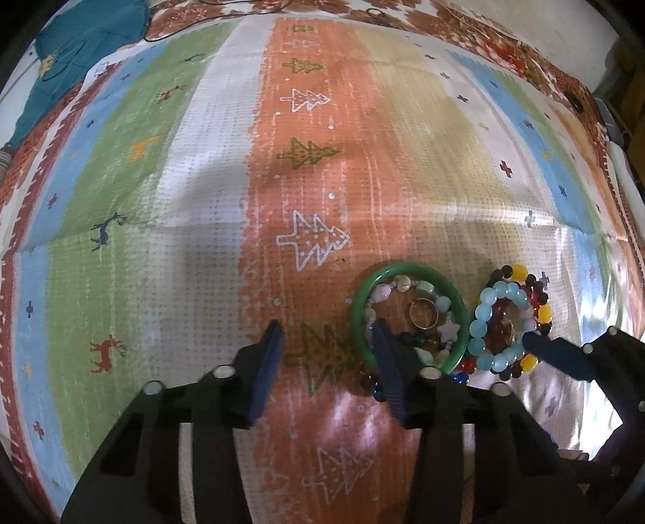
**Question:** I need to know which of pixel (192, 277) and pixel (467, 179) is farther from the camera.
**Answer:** pixel (467, 179)

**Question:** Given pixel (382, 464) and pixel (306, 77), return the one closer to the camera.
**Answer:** pixel (382, 464)

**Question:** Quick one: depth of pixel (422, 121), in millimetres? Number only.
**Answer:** 187

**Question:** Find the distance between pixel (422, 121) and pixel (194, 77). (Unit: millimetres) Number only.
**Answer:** 237

